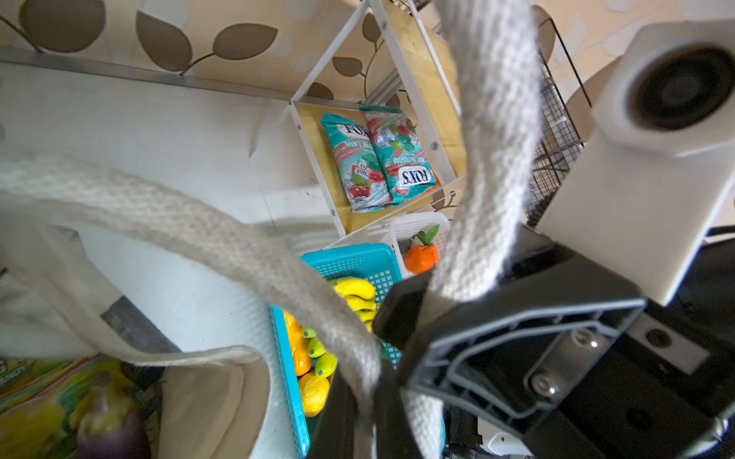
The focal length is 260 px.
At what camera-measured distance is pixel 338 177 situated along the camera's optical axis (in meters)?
0.394

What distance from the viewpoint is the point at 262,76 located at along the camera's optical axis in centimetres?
55.2

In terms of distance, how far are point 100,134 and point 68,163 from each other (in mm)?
423

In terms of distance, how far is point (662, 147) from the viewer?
0.306ft

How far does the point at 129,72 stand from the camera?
1.322ft

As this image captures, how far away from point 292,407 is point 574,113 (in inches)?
28.14

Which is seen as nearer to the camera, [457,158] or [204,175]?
[457,158]

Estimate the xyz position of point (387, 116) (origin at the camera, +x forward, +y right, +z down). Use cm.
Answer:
(44.5, 3.7, -18.6)

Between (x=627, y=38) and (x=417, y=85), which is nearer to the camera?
(x=417, y=85)

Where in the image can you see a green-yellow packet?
(43, 381)

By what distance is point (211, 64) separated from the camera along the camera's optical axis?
47.2 centimetres

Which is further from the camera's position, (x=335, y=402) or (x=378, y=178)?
(x=378, y=178)

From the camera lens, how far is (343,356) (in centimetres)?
7.8

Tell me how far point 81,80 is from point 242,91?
0.239m

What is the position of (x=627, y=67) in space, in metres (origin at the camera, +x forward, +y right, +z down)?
(0.099, 0.101, -0.059)

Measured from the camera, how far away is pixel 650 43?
0.093 meters

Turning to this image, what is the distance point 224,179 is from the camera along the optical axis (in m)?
0.441

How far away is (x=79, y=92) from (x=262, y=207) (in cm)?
27.2
